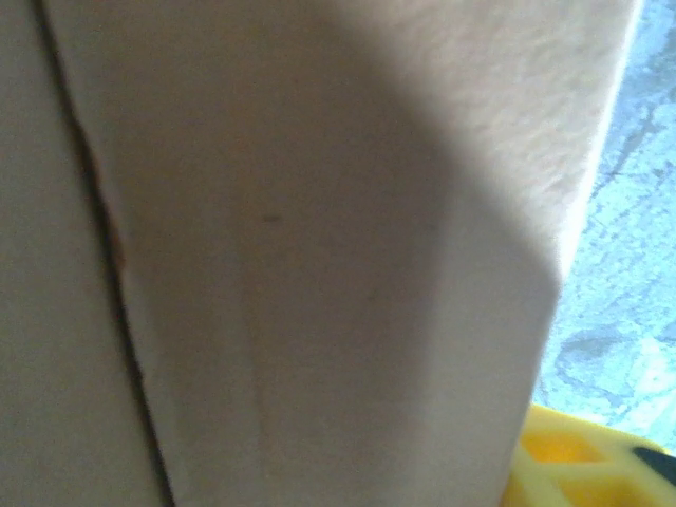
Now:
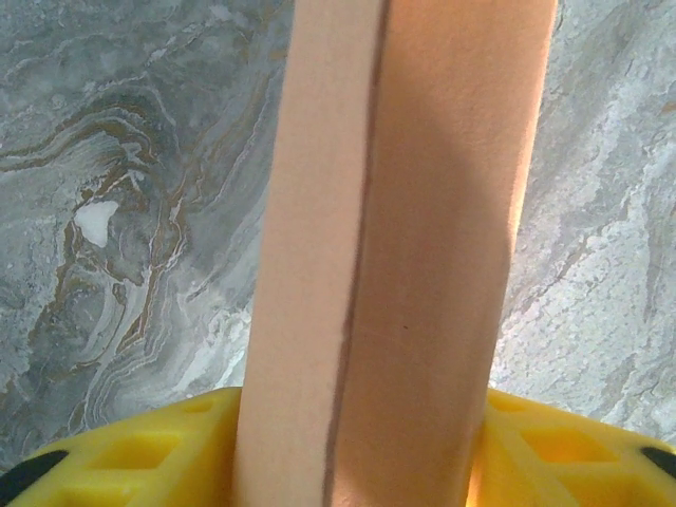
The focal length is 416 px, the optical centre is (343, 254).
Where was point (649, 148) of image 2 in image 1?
out of view
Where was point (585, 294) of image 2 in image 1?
[653, 187]
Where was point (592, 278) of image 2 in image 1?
[662, 165]
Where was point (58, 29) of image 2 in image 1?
out of view
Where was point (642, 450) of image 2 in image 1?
on the gripper
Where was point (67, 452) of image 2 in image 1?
on the gripper
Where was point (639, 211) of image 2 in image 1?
out of view
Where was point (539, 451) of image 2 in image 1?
on the gripper
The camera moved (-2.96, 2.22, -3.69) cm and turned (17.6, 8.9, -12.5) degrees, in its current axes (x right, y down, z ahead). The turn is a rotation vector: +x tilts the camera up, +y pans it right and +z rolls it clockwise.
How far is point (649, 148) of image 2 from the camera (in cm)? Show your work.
In image 1: out of view, so can't triangulate
Depth ≈ 16.5 cm
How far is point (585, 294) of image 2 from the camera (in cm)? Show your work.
In image 1: (653, 187)
Lens distortion: small
Without the rotation = (653, 187) rotated by (-17.6, -8.9, 12.5) degrees = (561, 373)
Shift in y = 373 - 294 = 79 px
Pixels from centre = 373 - 254 = 119 px
Depth = (focal length × move down - pixels from centre × move ahead) / shift = (416 × 2.22 - 119 × (-3.69)) / 79 = (923.52 - (-439.11)) / 79 = 1362.63 / 79 = 17.2 cm
